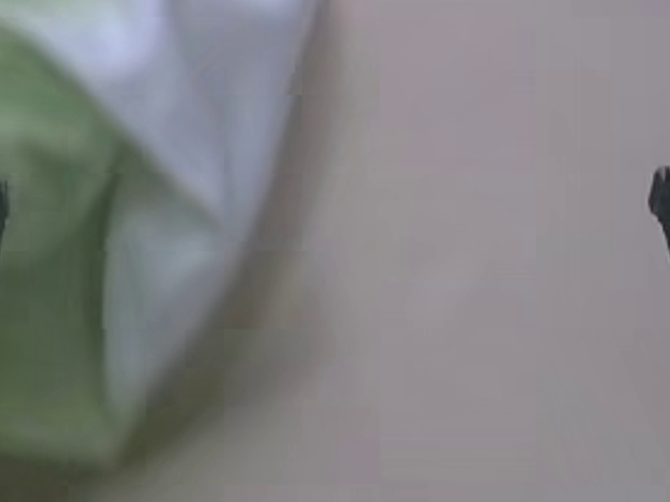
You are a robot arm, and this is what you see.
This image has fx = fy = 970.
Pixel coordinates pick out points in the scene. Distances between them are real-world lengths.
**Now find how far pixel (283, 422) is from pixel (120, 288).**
4.7 cm

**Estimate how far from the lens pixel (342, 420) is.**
19.7 cm

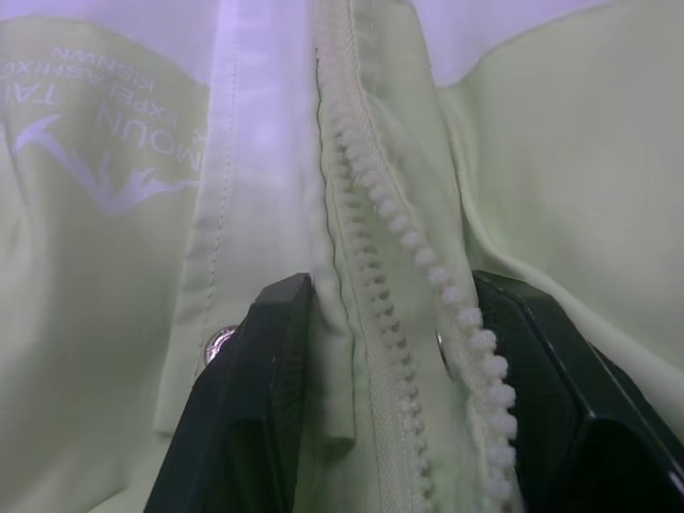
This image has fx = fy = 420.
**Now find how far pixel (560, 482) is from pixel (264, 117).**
10.9 cm

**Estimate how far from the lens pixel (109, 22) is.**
12.4 cm

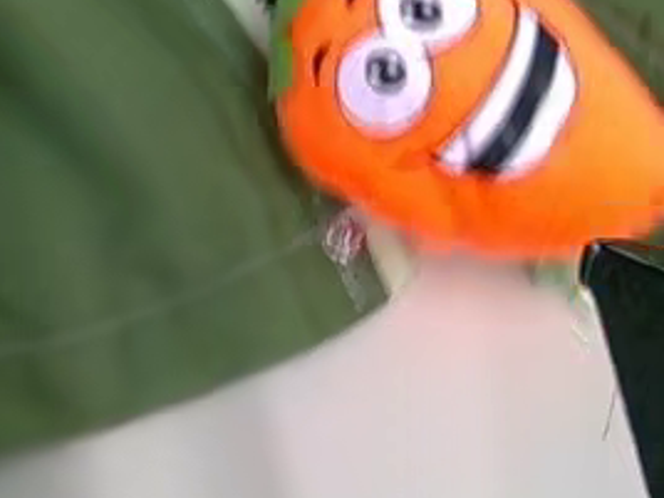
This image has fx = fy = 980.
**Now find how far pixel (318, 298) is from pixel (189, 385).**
3.5 cm

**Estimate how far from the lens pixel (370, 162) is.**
20.8 cm

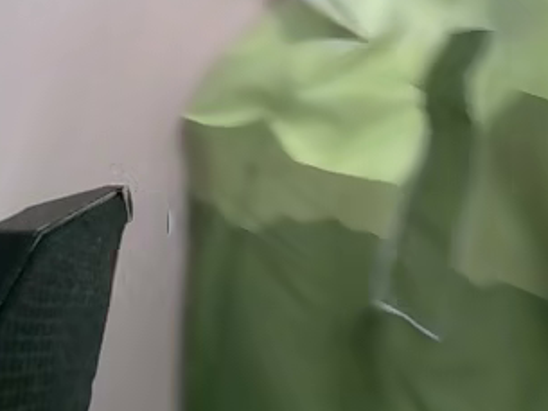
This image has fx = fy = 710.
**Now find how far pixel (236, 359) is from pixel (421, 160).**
8.4 cm

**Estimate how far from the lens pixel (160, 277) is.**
22.0 cm

